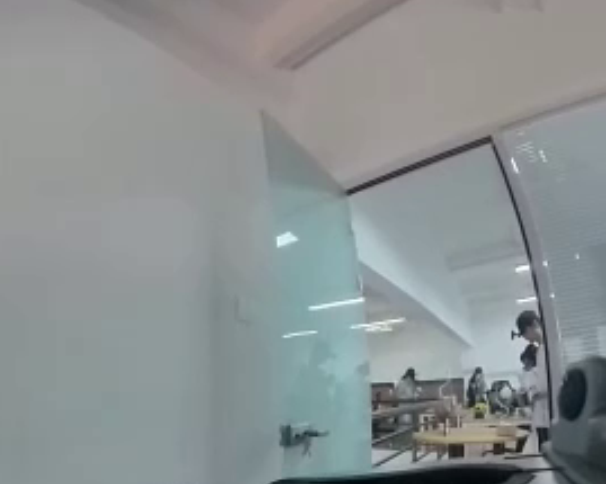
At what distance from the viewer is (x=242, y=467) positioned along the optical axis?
38.82 inches

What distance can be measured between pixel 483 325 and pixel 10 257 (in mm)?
2673

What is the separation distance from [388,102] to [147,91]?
64.67 inches

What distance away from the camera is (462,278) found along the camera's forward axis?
2410mm

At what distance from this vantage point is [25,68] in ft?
2.51

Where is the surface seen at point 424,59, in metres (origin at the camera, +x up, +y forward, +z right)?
(1.183, 2.282, 0.833)

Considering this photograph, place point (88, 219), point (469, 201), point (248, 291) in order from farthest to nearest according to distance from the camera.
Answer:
point (469, 201)
point (248, 291)
point (88, 219)

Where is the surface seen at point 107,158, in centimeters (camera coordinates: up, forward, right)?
(27.7, 91.2, -55.9)

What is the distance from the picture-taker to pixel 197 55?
1.84 metres

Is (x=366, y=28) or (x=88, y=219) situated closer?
(x=88, y=219)

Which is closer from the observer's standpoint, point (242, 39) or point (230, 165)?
point (230, 165)

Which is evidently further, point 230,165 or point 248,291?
point 230,165

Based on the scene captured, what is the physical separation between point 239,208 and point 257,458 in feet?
3.17

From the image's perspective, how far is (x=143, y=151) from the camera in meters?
1.04

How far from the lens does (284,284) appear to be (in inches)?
52.28

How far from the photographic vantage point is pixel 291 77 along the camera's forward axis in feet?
8.97

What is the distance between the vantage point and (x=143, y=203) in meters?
0.98

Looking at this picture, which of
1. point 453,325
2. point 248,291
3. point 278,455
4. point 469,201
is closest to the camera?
point 278,455

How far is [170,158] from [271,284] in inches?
24.71

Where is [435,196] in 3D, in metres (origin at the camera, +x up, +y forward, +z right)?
(0.296, 2.300, 0.844)

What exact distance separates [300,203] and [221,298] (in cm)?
66.1

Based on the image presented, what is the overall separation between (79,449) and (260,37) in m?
2.72

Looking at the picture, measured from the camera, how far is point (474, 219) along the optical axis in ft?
7.23
